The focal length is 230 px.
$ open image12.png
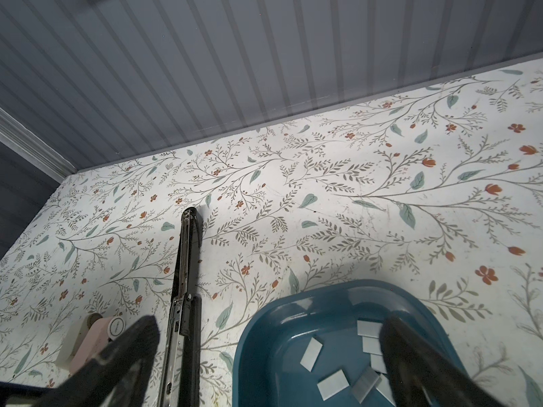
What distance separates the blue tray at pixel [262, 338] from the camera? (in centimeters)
22.2 centimeters.
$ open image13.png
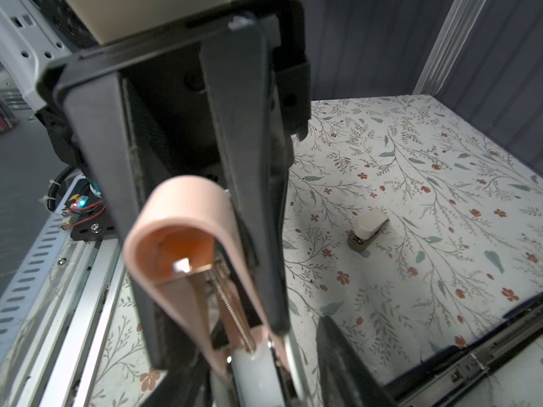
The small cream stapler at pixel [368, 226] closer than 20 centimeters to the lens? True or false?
False.
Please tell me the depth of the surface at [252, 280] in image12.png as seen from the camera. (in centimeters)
30.5 centimeters.
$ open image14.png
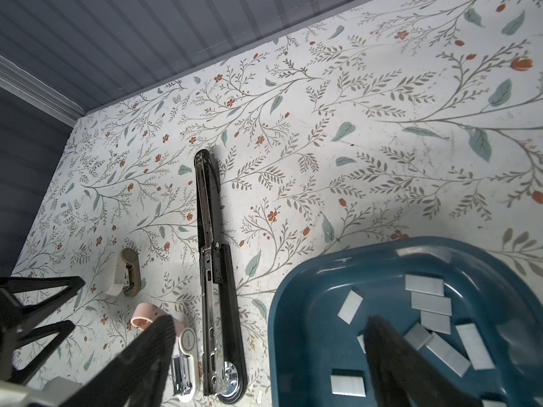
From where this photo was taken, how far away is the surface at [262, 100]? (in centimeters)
35.8 centimeters.
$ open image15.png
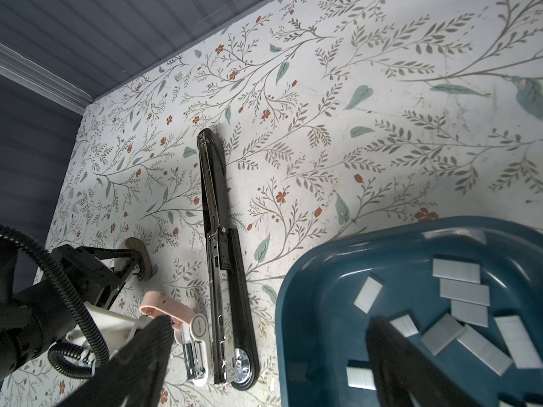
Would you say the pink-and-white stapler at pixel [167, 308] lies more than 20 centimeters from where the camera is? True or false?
True.
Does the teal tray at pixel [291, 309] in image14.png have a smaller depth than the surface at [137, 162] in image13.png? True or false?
False.
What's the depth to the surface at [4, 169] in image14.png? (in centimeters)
54.3 centimeters.
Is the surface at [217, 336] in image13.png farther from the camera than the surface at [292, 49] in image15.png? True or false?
False.
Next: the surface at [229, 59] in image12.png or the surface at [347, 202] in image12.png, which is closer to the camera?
The surface at [347, 202] in image12.png.
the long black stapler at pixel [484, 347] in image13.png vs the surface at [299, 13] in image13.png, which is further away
The long black stapler at pixel [484, 347] in image13.png.
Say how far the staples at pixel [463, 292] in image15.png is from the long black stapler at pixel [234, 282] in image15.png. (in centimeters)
19.9 centimeters.
